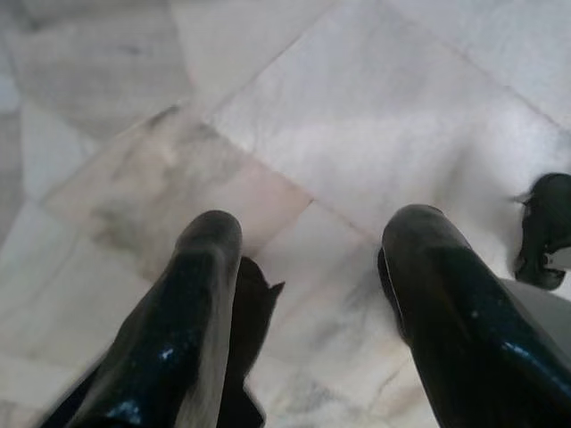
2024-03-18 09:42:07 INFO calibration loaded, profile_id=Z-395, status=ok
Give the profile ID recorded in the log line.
The profile ID is Z-395.

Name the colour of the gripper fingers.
Black

distance camera the marble floor at pixel (375, 99)
(in millimetres) A rough figure will do. Answer in JSON.
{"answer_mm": 569}

Distance from camera to the spot at (487, 99): does it exceed 1000 mm? Answer in JSON.
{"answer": false}

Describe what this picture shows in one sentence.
Two dark, shiny gripper fingers reach over a pale, marble-look tiled floor, with a dark object partly visible at the right edge.

Give me the depth of the spot at (236, 113). (in millimetres) A rough figure will do. Answer in JSON.
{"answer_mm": 586}

